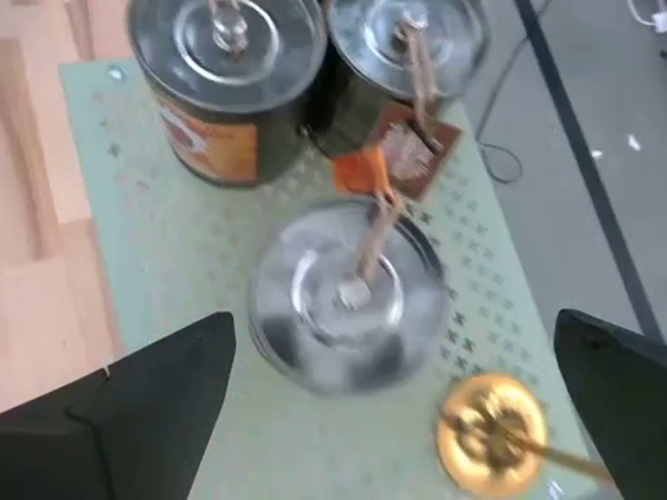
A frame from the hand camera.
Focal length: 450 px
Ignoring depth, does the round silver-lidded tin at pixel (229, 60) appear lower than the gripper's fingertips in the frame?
No

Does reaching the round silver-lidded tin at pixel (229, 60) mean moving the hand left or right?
Left

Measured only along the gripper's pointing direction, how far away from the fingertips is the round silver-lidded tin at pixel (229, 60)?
3.9 inches

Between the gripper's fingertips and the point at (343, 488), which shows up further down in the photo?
The point at (343, 488)

